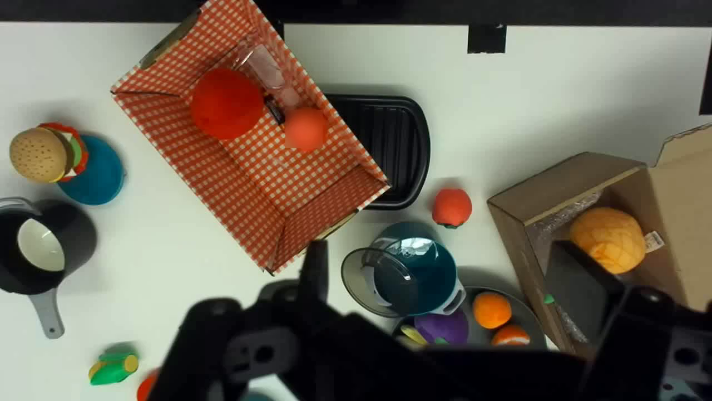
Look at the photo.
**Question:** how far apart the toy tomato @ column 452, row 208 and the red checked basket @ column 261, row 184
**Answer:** 25.8 cm

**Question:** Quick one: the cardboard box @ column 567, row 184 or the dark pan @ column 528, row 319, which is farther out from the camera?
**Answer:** The dark pan

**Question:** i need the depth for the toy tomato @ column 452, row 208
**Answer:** 54.8 cm

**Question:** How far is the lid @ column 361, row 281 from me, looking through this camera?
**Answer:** 56.2 cm

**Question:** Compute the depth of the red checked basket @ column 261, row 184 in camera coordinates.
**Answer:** 54.5 cm

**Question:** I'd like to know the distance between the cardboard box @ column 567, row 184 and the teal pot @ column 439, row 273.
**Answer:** 20.3 cm

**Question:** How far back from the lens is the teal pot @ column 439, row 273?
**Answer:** 57.9 cm

